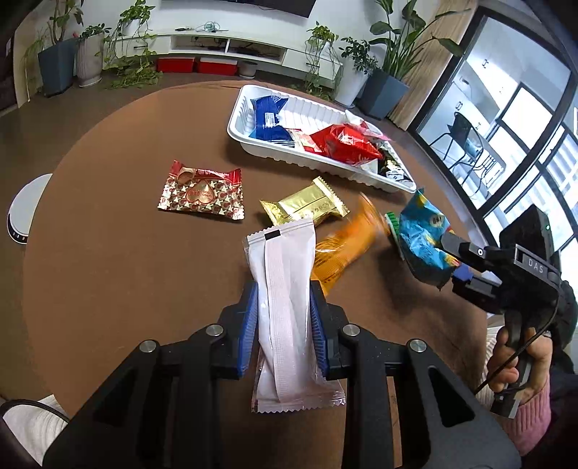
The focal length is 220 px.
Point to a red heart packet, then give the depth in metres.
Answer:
(202, 191), 0.173 metres

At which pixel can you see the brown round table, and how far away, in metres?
(108, 260), 0.128 metres

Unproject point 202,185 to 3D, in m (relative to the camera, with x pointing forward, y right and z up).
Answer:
(0.174, -0.066, 0.038)

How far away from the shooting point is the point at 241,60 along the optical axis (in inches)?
62.17

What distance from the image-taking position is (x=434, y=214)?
0.497 feet

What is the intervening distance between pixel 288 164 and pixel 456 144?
3023mm

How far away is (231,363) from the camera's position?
62 mm

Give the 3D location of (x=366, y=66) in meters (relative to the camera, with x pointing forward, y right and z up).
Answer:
(1.613, 0.834, 1.629)

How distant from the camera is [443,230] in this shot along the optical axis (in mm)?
147

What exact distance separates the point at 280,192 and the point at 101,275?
0.181m

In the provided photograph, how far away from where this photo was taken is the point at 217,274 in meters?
0.152

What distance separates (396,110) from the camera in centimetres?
221.1

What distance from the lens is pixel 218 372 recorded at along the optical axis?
0.061 metres

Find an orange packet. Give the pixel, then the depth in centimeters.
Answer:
(343, 249), 17.4 centimeters

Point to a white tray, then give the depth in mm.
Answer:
[307, 159], 245 mm

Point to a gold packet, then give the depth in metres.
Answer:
[305, 207], 0.189 metres

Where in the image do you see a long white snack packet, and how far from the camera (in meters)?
(285,299), 0.106 meters

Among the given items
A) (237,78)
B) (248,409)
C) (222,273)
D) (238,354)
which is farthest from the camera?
(237,78)

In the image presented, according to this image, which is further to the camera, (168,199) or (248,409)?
(168,199)

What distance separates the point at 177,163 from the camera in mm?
173

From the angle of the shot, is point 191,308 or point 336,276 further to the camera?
point 336,276

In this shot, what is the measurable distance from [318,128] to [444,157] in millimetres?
2884

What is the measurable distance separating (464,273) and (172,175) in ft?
0.897
